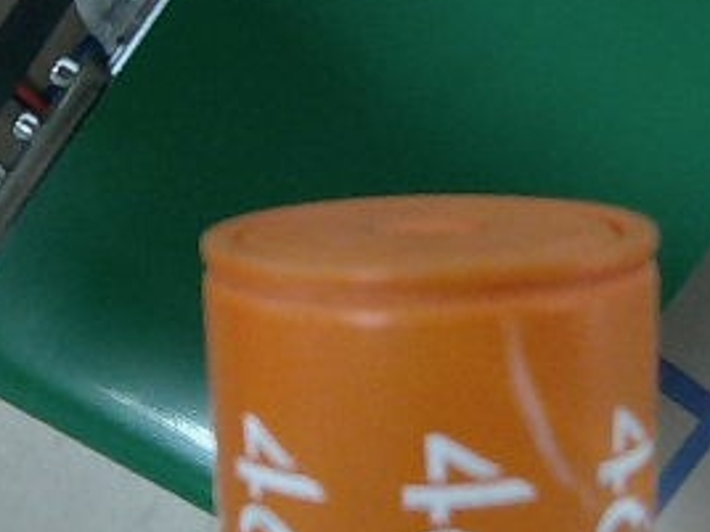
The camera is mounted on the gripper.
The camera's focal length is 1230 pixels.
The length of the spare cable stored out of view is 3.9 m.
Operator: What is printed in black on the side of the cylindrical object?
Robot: The printed markings are white, not black.
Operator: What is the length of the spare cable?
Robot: The spare cable is stated to be 3.9 m long.
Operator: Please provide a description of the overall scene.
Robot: An orange cylindrical object with white markings stands in the foreground, its upper part in view. Behind it is a smooth green surface, with a pale area and blue lines visible towards the lower right. Part of a mechanical assembly with metallic fittings appears in the upper left corner.
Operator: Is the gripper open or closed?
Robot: No gripper fingers can be clearly identified in the photo, so its state cannot be determined.
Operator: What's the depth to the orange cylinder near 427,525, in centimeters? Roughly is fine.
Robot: The orange cylinder near 427,525 sits about 11 centimeters away.
